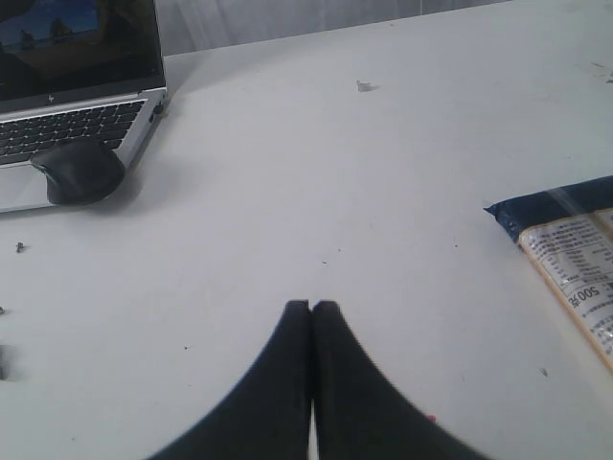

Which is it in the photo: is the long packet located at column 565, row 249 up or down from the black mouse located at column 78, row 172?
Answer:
down
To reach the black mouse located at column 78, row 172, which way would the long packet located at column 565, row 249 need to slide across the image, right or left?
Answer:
left
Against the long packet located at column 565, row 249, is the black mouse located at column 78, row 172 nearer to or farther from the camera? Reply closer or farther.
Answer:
farther
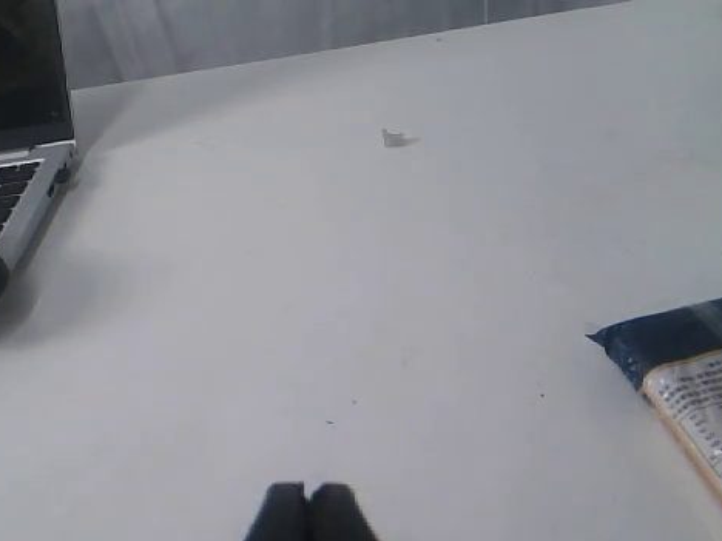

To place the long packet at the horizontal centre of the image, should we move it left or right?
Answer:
left
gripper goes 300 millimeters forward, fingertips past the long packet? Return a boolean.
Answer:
true
